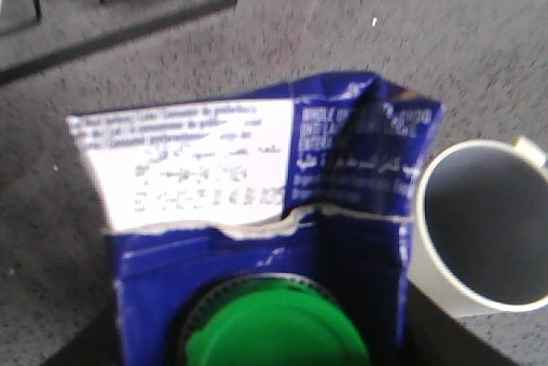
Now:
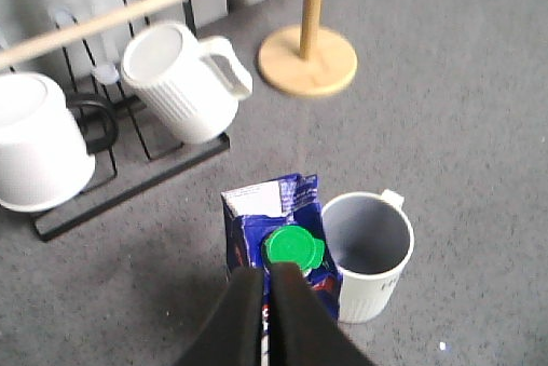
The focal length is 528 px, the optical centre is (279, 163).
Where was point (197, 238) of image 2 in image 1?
hidden
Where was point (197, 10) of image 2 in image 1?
out of view
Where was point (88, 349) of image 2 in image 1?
out of view
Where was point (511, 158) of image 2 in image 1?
out of view
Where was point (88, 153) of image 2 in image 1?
out of view
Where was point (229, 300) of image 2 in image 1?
on the gripper
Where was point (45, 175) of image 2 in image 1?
out of view
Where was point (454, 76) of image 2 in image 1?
out of view
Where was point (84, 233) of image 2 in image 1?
out of view
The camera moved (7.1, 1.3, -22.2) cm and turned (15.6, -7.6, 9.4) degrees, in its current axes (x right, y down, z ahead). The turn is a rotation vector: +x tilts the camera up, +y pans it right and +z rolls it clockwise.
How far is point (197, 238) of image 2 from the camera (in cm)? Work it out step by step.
Same point in image 1: hidden, so can't triangulate
Estimated depth ≈ 54.8 cm
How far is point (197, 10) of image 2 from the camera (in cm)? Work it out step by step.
Same point in image 1: out of view, so can't triangulate
Estimated depth ≈ 74.9 cm
